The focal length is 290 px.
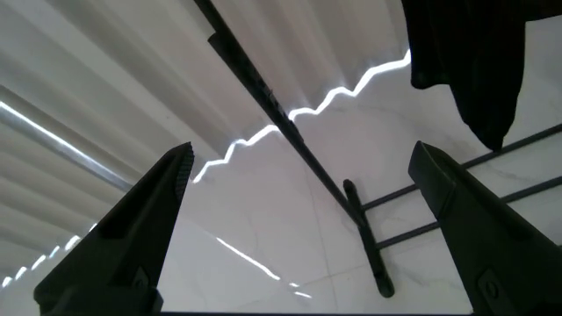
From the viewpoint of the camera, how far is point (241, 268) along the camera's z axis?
3.419 feet

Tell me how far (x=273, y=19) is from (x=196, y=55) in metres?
0.276

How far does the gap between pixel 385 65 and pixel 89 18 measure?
0.999m

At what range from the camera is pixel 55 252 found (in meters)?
1.666

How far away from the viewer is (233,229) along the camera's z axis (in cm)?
115.6

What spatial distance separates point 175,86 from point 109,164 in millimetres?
524

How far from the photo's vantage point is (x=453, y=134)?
36.78 inches

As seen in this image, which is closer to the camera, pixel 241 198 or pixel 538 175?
pixel 538 175

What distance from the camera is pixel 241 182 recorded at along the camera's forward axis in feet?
4.129

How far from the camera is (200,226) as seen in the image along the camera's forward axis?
4.100 feet

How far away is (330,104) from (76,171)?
1139 millimetres

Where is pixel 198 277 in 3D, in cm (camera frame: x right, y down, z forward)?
(-30.6, 46.3, 111.3)

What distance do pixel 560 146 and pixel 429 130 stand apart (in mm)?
328

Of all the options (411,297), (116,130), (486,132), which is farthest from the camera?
(116,130)

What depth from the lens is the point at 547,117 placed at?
0.822m

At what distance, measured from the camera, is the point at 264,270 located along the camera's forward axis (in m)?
0.992

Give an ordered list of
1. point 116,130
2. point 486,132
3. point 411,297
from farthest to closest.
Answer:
point 116,130 > point 411,297 > point 486,132

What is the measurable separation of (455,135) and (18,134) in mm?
1570

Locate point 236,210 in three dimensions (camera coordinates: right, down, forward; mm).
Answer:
(-171, 215, 1199)

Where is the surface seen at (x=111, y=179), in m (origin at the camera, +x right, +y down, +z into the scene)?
(-0.763, 0.096, 1.320)

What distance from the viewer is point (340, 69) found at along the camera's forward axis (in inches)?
43.25

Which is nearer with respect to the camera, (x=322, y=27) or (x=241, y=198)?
(x=322, y=27)
